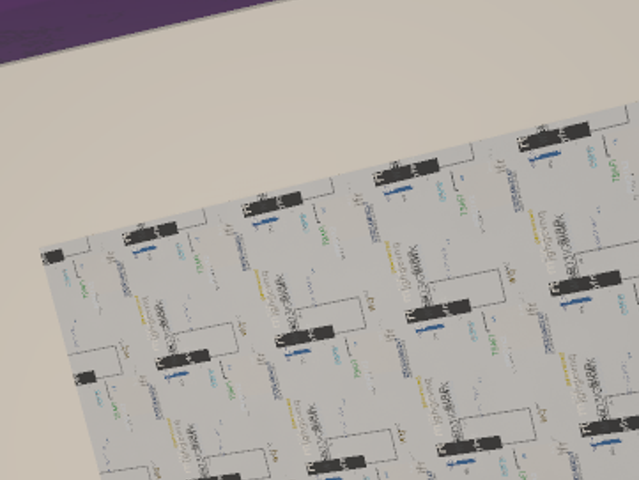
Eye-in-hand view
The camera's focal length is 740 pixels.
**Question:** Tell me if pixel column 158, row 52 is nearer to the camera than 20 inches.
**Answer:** yes

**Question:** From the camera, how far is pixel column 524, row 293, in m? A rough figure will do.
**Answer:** 0.33

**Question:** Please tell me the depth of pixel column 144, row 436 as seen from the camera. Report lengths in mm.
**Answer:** 380

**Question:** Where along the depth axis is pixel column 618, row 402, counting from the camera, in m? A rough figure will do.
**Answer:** 0.32

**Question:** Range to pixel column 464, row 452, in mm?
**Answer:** 342

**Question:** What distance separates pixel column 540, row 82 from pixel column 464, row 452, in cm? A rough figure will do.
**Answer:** 17

